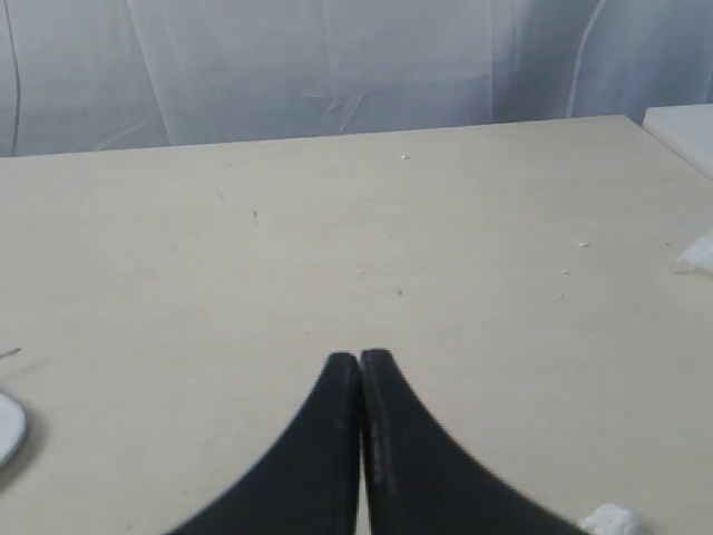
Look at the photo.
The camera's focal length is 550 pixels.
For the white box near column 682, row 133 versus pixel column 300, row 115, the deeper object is pixel column 300, row 115.
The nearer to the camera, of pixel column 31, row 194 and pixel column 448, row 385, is pixel column 448, row 385.
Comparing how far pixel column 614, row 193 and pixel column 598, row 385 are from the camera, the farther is pixel column 614, row 193.
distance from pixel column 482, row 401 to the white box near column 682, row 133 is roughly 441 millimeters
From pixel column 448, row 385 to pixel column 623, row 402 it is 99 millimeters.
